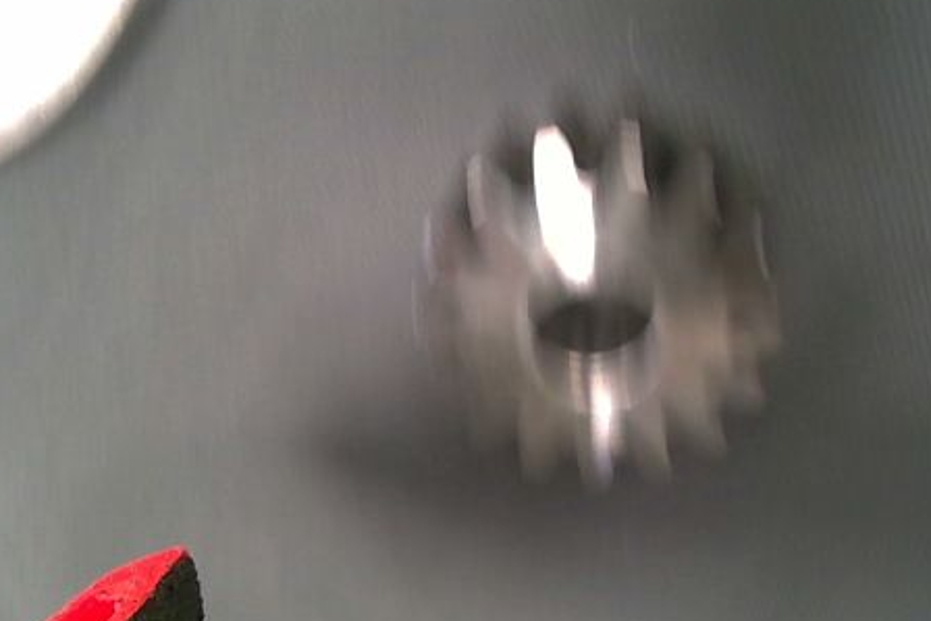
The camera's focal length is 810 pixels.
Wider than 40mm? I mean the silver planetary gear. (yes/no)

Yes

